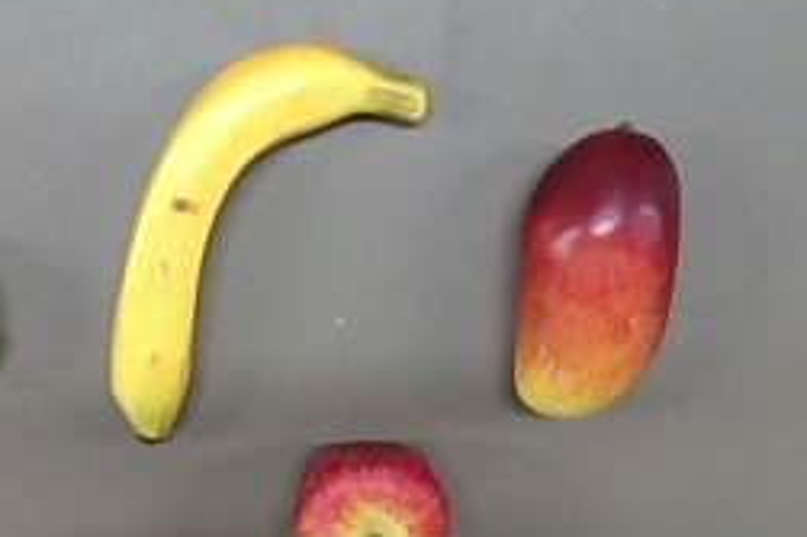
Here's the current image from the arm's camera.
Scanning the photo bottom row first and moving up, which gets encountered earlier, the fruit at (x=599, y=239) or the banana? the fruit
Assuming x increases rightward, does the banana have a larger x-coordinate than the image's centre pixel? no
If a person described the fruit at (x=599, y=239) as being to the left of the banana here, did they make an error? yes
